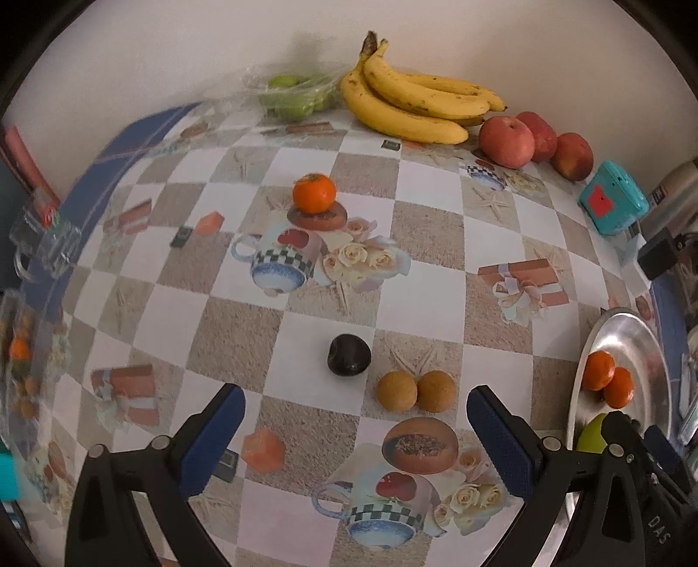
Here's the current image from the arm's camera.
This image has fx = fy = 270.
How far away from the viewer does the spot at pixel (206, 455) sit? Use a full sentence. The estimated depth of the spot at pixel (206, 455) from the camera is 6.9 cm.
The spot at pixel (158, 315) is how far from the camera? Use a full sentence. The photo places the spot at pixel (158, 315) at a depth of 18.7 cm.
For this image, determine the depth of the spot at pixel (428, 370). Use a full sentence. The spot at pixel (428, 370) lies at roughly 17.9 cm from the camera.
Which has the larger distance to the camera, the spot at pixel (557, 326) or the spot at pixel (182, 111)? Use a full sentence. Of the spot at pixel (557, 326) and the spot at pixel (182, 111), the camera is farther from the spot at pixel (182, 111).
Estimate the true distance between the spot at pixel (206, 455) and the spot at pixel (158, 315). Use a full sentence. From the spot at pixel (206, 455) to the spot at pixel (158, 315) it is 17.3 cm.
